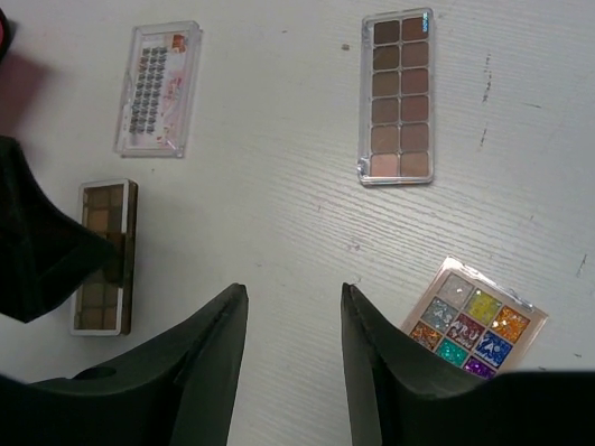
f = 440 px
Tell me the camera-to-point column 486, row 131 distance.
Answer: approx. 30.0 centimeters
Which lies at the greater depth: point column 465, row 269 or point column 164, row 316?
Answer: point column 164, row 316
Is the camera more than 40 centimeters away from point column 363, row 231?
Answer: no
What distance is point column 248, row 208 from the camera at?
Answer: approx. 34.4 centimeters
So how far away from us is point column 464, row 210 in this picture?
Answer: approx. 29.4 centimeters
